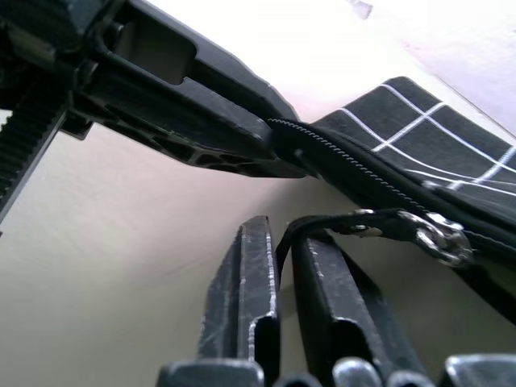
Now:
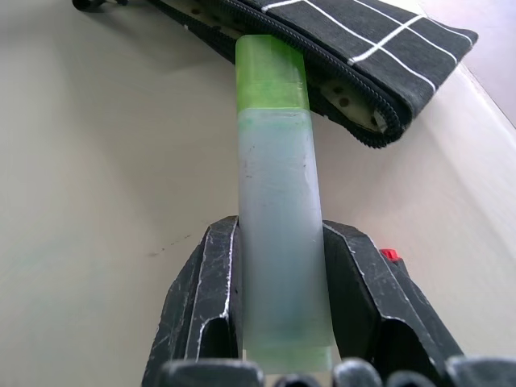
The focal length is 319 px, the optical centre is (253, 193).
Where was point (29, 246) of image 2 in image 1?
out of view
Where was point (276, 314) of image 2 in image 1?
out of view
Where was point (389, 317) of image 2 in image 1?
on the gripper
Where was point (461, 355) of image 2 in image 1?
on the gripper
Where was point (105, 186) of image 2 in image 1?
out of view
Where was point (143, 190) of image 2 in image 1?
out of view
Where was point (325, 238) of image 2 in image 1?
on the gripper
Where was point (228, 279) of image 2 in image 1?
on the gripper
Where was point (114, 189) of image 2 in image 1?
out of view
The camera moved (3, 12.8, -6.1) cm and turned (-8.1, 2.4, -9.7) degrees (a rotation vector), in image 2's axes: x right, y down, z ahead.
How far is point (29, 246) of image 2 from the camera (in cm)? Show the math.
In image 1: out of view, so can't triangulate
Depth by eye: about 11.9 cm
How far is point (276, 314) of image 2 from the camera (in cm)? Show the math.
In image 1: out of view, so can't triangulate
Depth by eye: about 8.0 cm
